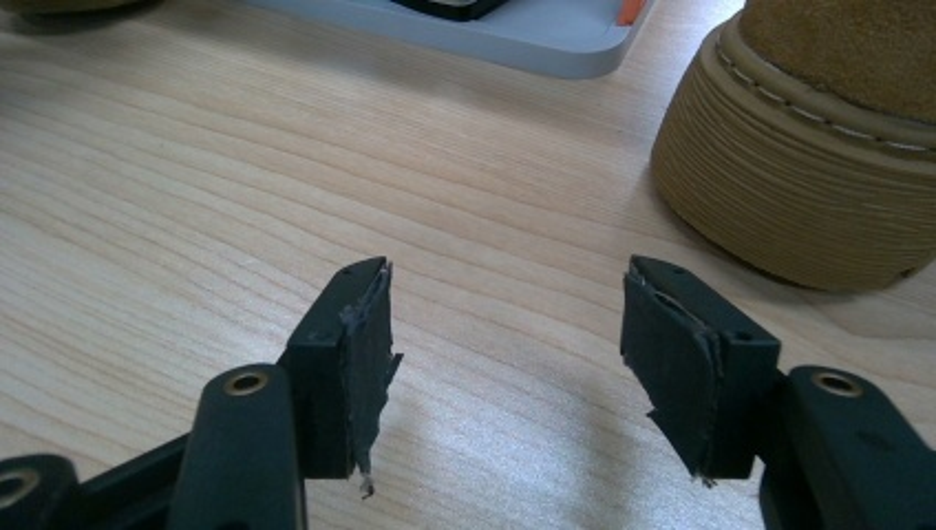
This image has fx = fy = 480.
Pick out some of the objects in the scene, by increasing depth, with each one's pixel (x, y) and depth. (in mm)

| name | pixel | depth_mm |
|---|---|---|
| black object | [835, 451] | 61 |
| black object | [261, 431] | 65 |
| brown shoe | [798, 138] | 112 |
| gray plastic tray | [555, 38] | 207 |

